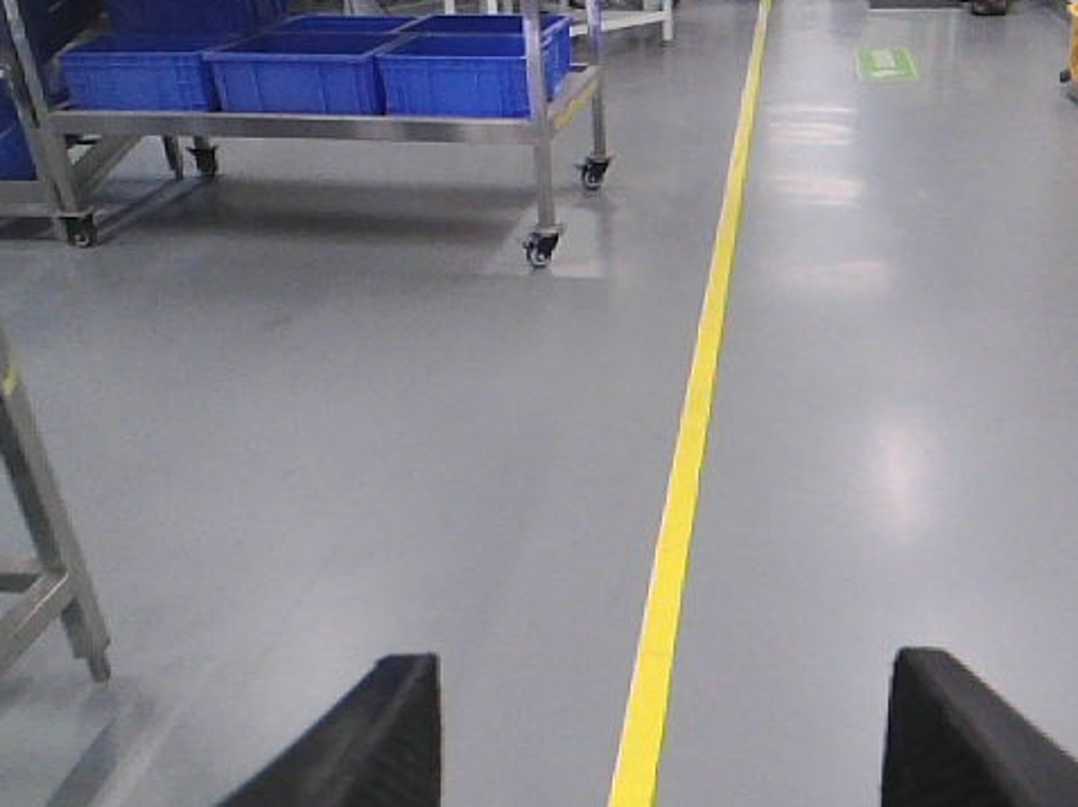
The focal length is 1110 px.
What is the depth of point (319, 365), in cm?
259.3
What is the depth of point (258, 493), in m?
2.113
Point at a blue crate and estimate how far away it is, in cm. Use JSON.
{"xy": [303, 71], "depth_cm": 301.6}
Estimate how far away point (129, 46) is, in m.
3.213
